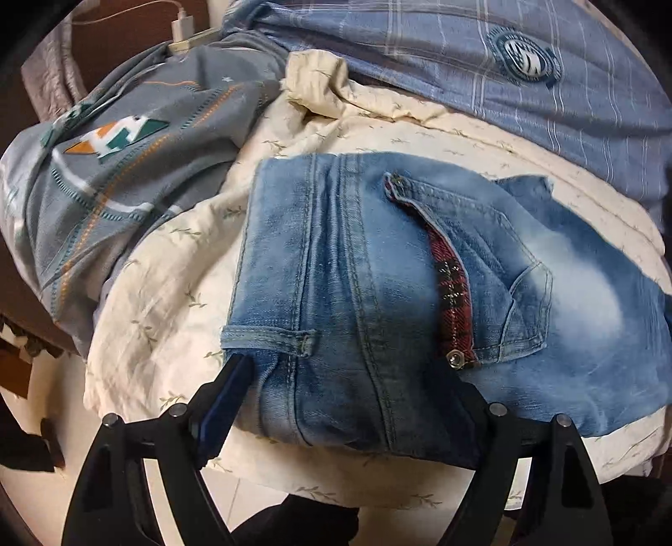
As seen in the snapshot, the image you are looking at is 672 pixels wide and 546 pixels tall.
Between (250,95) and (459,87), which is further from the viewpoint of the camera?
(459,87)

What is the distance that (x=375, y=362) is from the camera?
0.107 metres

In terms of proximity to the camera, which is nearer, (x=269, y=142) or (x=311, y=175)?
(x=311, y=175)

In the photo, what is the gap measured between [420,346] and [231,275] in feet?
0.440

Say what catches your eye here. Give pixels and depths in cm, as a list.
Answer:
- cream sheet [167,273]: 14.8 cm
- folded jeans [378,294]: 11.6 cm

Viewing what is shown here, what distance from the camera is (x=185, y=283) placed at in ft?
0.526

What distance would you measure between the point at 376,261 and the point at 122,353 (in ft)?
0.552

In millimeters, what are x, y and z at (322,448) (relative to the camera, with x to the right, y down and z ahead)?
(-7, 91, 127)

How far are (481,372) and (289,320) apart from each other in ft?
0.322

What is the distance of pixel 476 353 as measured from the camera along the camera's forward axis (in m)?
0.111

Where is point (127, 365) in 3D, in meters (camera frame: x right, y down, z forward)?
(-0.136, 0.051, 0.124)

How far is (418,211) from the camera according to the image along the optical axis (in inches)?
5.28

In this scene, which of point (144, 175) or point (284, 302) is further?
point (144, 175)

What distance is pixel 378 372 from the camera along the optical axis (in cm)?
10.6

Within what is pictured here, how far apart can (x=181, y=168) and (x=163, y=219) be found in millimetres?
49

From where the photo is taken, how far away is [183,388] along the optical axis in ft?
0.456

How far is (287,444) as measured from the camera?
0.418 feet

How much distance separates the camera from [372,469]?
0.122m
